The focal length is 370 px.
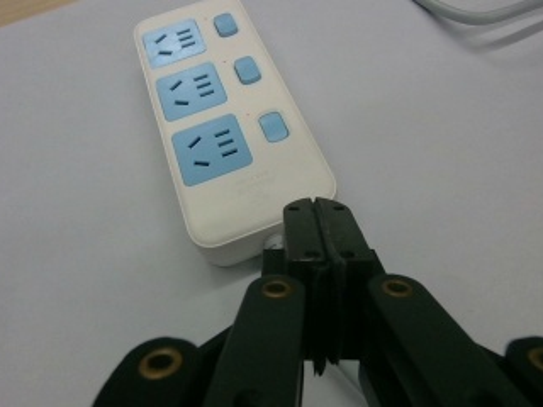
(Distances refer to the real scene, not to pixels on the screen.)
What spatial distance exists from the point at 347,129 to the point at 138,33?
14.3cm

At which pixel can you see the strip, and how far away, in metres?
(221, 134), 0.187 metres

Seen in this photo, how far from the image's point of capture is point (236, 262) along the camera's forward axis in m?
0.175

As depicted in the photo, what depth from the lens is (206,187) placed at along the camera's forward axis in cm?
17.2

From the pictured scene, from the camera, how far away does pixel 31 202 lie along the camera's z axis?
0.216 metres

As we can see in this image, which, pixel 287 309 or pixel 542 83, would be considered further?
pixel 542 83

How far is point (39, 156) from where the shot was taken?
0.758ft

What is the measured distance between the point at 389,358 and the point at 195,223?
11.7cm

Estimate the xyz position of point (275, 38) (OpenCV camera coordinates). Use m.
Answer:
(0.003, -0.116, 0.257)

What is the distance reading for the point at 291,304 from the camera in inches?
2.66

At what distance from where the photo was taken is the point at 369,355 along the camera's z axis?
7.3cm

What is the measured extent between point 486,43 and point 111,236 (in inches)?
10.19

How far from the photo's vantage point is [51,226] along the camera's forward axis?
207 millimetres

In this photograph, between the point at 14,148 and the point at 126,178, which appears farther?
the point at 14,148

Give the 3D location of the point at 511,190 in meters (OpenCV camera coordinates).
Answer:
(0.125, -0.007, 0.186)

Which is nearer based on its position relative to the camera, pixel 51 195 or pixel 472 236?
pixel 472 236

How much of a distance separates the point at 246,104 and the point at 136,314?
118mm

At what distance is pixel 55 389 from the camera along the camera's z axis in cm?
16.7
